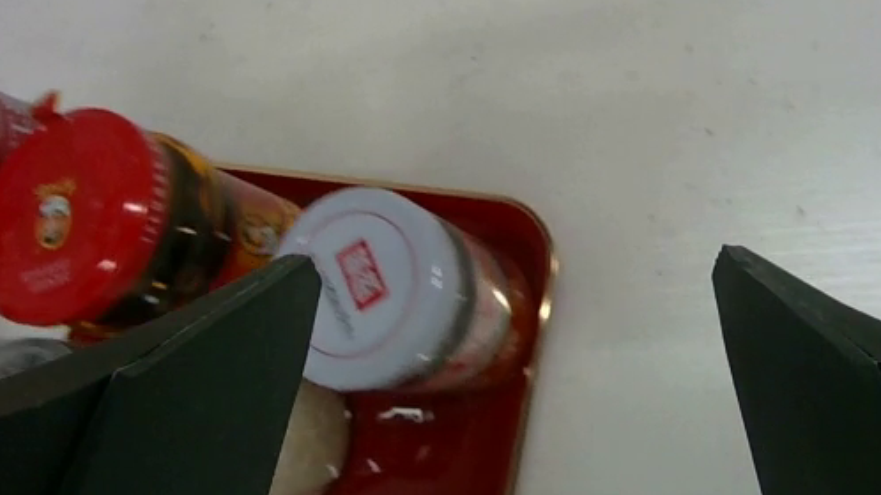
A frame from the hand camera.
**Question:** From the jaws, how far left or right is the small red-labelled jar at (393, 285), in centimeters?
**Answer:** left: 4 cm

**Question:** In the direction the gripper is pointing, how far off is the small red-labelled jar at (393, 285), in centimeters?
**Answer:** about 3 cm

